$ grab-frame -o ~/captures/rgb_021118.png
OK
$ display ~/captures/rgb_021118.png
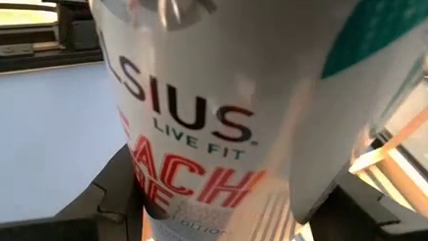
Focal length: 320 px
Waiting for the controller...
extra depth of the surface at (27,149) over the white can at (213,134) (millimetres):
289
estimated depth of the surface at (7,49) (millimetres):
404
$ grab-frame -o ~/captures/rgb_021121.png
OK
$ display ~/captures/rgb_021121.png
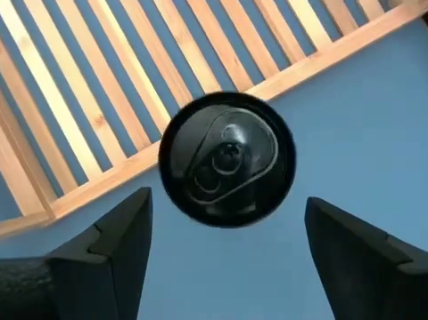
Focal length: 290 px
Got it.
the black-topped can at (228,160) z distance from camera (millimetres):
116
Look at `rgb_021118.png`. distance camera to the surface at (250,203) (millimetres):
66
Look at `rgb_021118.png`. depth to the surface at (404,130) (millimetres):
437
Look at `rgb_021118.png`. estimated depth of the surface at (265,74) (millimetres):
42
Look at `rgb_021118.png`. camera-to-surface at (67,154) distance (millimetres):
348
